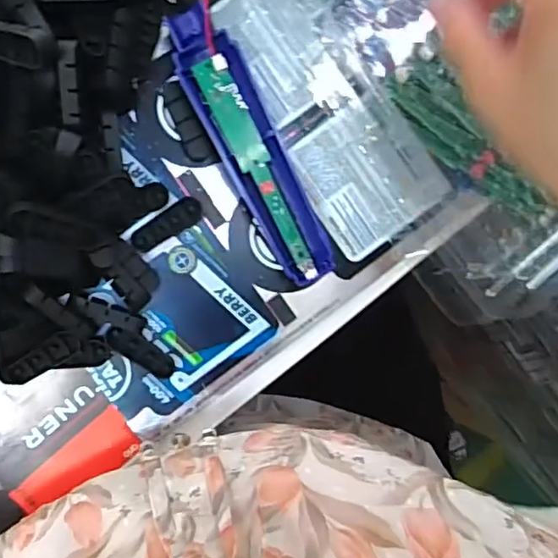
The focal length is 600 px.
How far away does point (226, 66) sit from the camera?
36.2cm

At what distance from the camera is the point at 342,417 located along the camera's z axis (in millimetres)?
478

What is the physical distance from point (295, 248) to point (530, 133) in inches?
5.93

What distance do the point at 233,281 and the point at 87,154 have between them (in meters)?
0.116

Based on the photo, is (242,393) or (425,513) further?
(242,393)

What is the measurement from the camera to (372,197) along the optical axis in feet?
1.291

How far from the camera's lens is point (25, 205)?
30.5cm

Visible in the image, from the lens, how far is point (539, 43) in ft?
0.835

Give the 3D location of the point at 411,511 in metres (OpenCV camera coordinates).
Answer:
(0.056, 0.101, 0.260)

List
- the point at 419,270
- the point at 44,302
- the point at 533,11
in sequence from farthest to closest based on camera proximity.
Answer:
the point at 419,270, the point at 44,302, the point at 533,11

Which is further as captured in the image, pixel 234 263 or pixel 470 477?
pixel 470 477

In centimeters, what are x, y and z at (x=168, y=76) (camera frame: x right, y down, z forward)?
(-6.9, -12.2, 36.7)

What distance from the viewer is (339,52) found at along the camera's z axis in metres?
0.382

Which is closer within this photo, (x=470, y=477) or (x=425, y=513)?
(x=425, y=513)

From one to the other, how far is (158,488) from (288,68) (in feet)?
0.856

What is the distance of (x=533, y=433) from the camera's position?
2.582 feet

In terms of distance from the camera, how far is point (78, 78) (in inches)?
12.63

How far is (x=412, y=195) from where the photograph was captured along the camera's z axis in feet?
1.289

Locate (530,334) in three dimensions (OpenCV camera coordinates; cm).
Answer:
(25.4, 5.9, 63.7)

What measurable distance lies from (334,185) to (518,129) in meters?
0.138

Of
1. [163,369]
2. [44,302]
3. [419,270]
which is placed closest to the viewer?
[44,302]

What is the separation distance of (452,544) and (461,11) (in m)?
0.228
